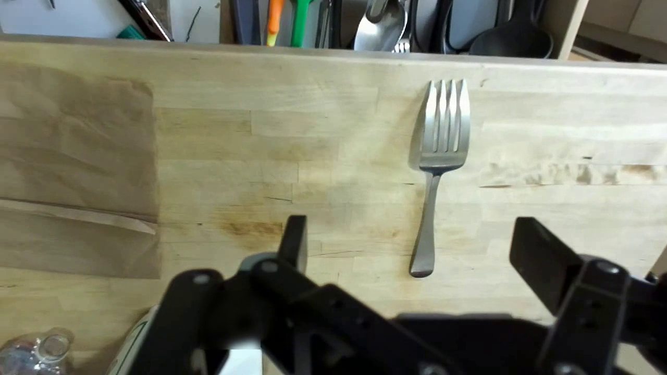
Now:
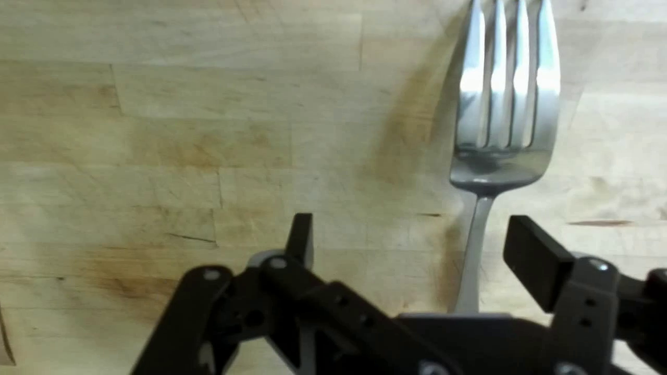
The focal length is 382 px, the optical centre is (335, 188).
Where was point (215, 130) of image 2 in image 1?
[300, 142]
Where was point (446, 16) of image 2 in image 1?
[418, 88]
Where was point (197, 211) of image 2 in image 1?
[284, 184]
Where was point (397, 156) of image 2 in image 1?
[392, 154]
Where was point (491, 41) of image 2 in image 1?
[439, 101]
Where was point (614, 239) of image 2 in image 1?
[503, 194]
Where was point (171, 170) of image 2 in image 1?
[273, 162]
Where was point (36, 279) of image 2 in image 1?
[185, 224]
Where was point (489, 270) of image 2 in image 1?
[439, 213]
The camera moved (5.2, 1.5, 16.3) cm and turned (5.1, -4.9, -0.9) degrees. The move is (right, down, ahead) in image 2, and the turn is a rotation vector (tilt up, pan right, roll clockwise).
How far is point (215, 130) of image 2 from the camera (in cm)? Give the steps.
In image 1: (300, 142)
Lens distortion: small
With the camera's turn undone = (300, 142) rotated by (-5.1, 4.9, 0.9) degrees = (333, 176)
Disparity in x = 333 − 215 = 118 px
Pixels from centre = 333 − 335 = -2 px
Depth = (focal length × move right − pixels from centre × move ahead) ÷ disparity = (382 × 5.2 − (-2) × 16.3) ÷ 118 = (1986.4 − (-32.6)) ÷ 118 = 2019 ÷ 118 = 17.1 cm
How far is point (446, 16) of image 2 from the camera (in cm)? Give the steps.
In image 1: (418, 88)
Lens distortion: small
With the camera's turn undone = (418, 88) rotated by (-5.1, 4.9, 0.9) degrees = (452, 123)
Disparity in y = 123 − 16 = 107 px
Pixels from centre = 123 − 188 = -65 px
Depth = (focal length × move down − pixels from centre × move ahead) ÷ disparity = (382 × 1.5 − (-65) × 16.3) ÷ 107 = (573 − (-1059.5)) ÷ 107 = 1632.5 ÷ 107 = 15.3 cm
